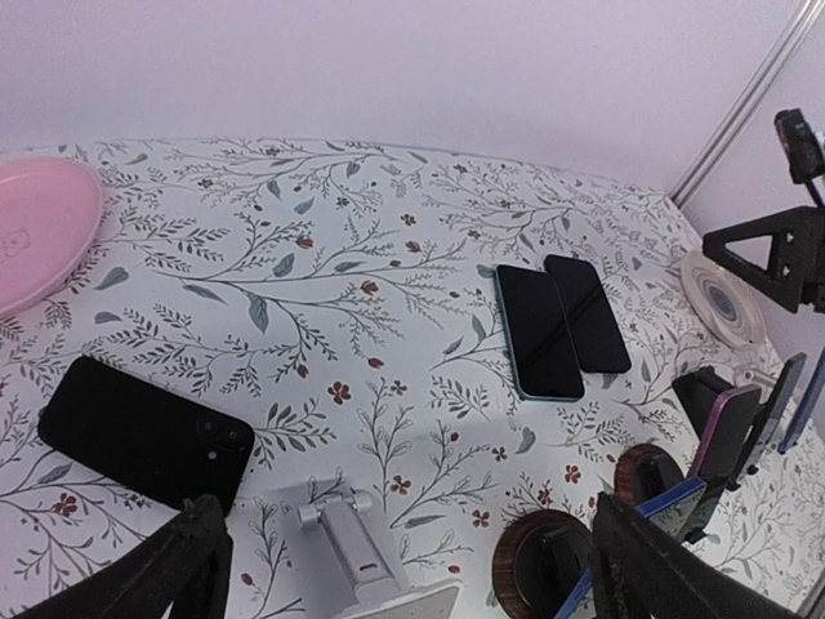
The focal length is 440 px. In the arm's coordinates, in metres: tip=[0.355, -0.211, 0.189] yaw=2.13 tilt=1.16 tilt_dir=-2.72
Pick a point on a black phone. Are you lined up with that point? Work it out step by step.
Black phone: at (170, 448)
Spot straight below the gripper: (317, 574)
Offset right in the picture ≈ -0.103 m
Offset up in the picture ≈ 0.064 m
Picture right, in the arm's axes = (cos(yaw), sin(yaw)) = (cos(2.13), sin(2.13)) = (-0.531, 0.848)
Picture up, in the arm's axes = (-sin(yaw), cos(yaw)) = (-0.848, -0.531)
Move = offset right × picture right + offset up × picture up = -0.103 × (-0.531, 0.848) + 0.064 × (-0.848, -0.531) = (0.000, -0.121) m
Goal = tip + move = (0.355, -0.211) + (0.000, -0.121) = (0.355, -0.332) m
Length of the move = √(0.000² + (-0.121)²) = 0.121 m
Lined up (within 0.02 m)? 0.121 ≥ 0.02, so no
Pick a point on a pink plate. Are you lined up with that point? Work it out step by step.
Pink plate: at (49, 196)
Spot straight below the gripper: (317, 574)
Offset right in the picture ≈ -0.309 m
Offset up in the picture ≈ 0.262 m
Picture right, in the arm's axes = (cos(yaw), sin(yaw)) = (cos(2.13), sin(2.13)) = (-0.531, 0.848)
Picture up, in the arm's axes = (-sin(yaw), cos(yaw)) = (-0.848, -0.531)
Move = offset right × picture right + offset up × picture up = -0.309 × (-0.531, 0.848) + 0.262 × (-0.848, -0.531) = (-0.058, -0.401) m
Goal = tip + move = (0.355, -0.211) + (-0.058, -0.401) = (0.297, -0.612) m
Length of the move = √((-0.058)² + (-0.401)²) = 0.405 m
Lined up (within 0.02 m)? 0.405 ≥ 0.02, so no
